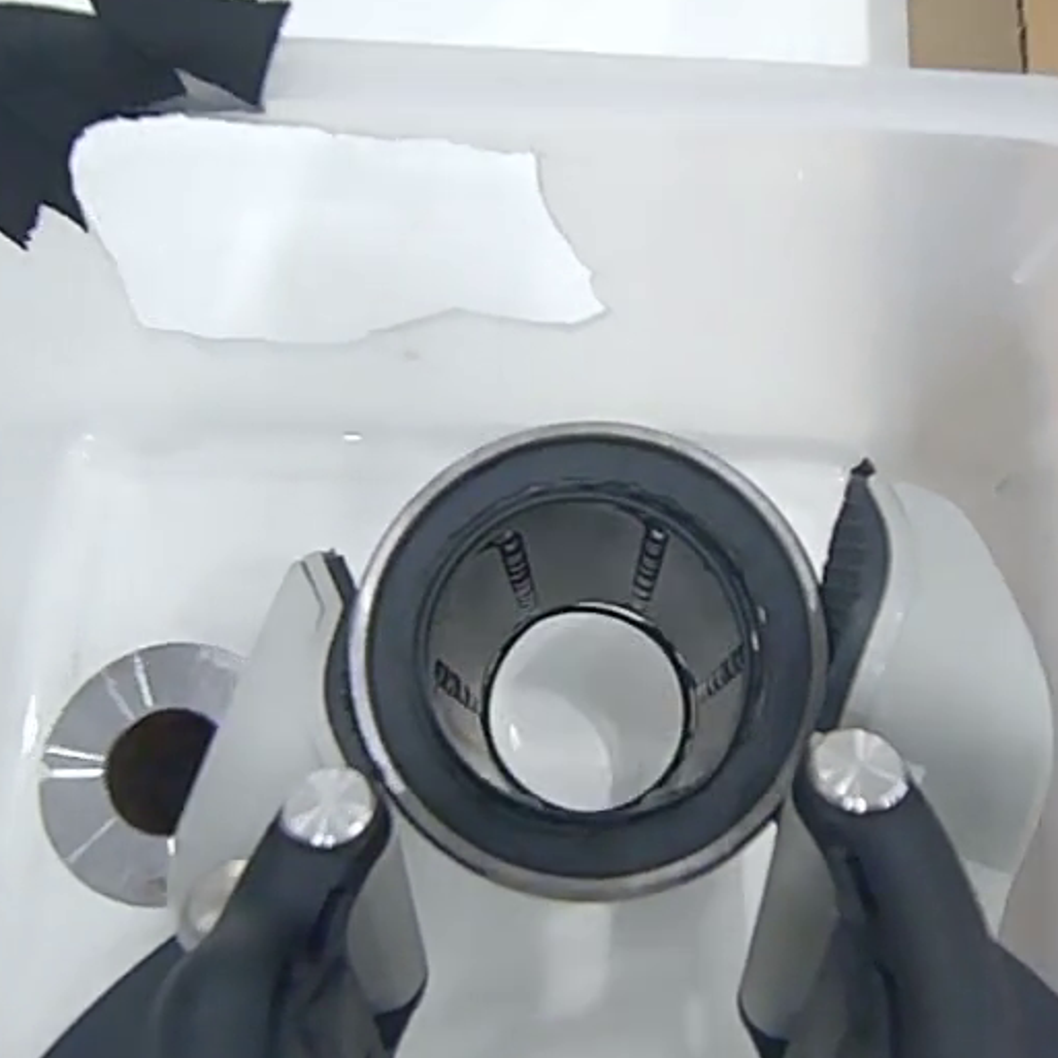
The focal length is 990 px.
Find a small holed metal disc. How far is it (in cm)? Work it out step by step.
Location: (126, 751)
Edge pixels: (86, 883), (163, 644)
Span in the image = √((163 - 86)² + (883 - 644)²) = 251 px
Real span ≈ 3.5 cm
Distance = focal length · real span / span in the image = 990 · 3.5 / 251 = 13.8 cm
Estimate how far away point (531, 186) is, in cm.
13.6
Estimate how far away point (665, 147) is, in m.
0.128
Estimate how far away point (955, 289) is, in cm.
15.2
